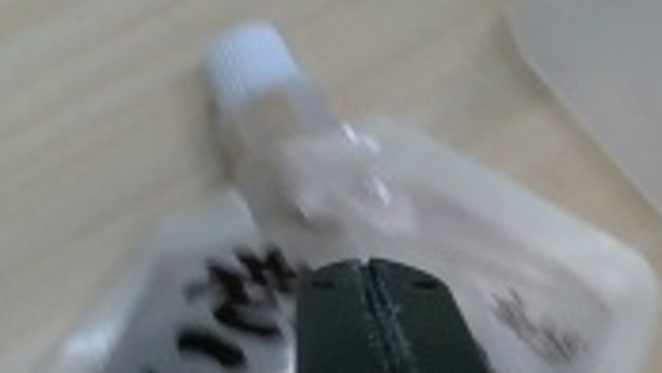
Where along the depth axis is the point at (549, 215), counting from the camera? Give it in cm. Roughly is fine. 16
The soft pouch at (249, 336) — depth? Give it in cm. Roughly is fine. 14
How far from the soft pouch at (249, 336) is the point at (428, 78)? Give it in cm. Roughly is fine. 7
Can you tell how far the point at (424, 215) is from the camera? Give it in cm. Roughly is fine. 16
The point at (184, 294) further away than the point at (36, 93)? nope
Find the distance between the point at (363, 173) and the camera. Give it in cm. Roughly is fine. 16
